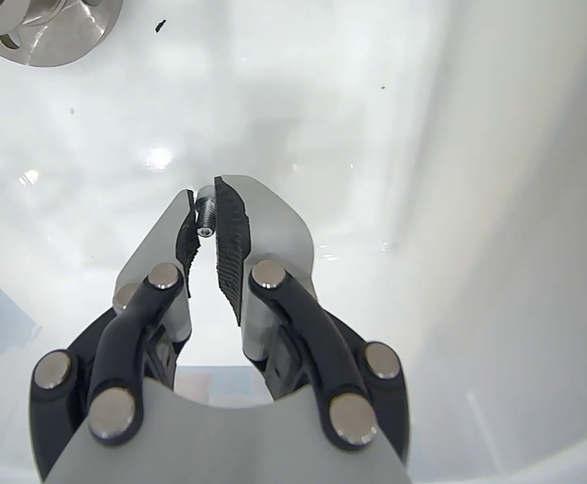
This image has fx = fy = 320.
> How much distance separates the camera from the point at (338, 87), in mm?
about 103 millimetres
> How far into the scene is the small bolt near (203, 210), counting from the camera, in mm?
about 120 millimetres
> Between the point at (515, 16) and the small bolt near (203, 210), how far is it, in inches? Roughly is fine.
about 5 inches
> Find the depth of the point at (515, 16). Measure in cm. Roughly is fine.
about 9 centimetres
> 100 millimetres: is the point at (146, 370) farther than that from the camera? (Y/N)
N
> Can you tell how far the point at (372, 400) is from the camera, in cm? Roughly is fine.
about 7 centimetres
